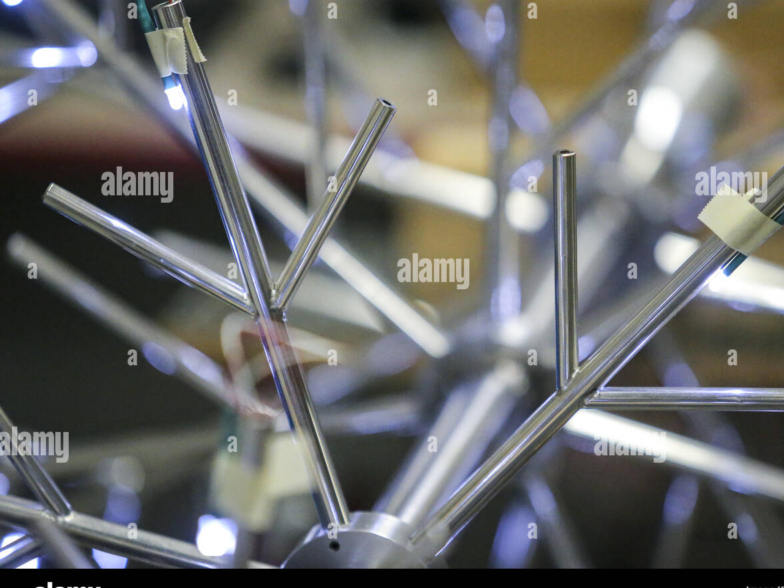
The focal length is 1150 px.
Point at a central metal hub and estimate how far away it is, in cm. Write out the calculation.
Location: (359, 545)
Edge pixels: (289, 555), (409, 539)
Size in the image = sqrt((409 - 289)**2 + (555 - 539)**2) = 121 px
Physical size ~ 4.9 cm
Depth = focal length * physical size / size in the image = 1150 * 4.9 / 121 = 46.6 cm
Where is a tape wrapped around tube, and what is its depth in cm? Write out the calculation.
Location: (737, 221)
Edge pixels: (710, 202), (765, 239)
Size in the image = sqrt((765 - 710)**2 + (239 - 202)**2) = 66 px
Physical size ~ 2.4 cm
Depth = focal length * physical size / size in the image = 1150 * 2.4 / 66 = 41.8 cm
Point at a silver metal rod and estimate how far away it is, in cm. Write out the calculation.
Location: (257, 277)
Edge pixels: (167, 3), (340, 524)
Size in the image = sqrt((340 - 167)**2 + (524 - 3)**2) = 549 px
Physical size ~ 21.9 cm
Depth = focal length * physical size / size in the image = 1150 * 21.9 / 549 = 45.9 cm
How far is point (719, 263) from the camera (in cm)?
42.7
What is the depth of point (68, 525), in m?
0.488
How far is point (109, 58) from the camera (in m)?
0.611
